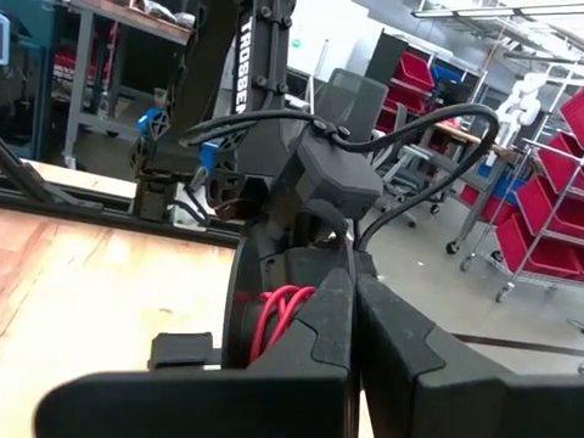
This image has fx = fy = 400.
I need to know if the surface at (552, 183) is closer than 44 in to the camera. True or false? False
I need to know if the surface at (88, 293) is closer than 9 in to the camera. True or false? False
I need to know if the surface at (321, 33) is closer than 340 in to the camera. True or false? True
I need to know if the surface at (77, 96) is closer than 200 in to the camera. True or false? True
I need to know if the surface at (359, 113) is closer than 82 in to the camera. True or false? False
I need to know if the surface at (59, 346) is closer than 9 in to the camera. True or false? False
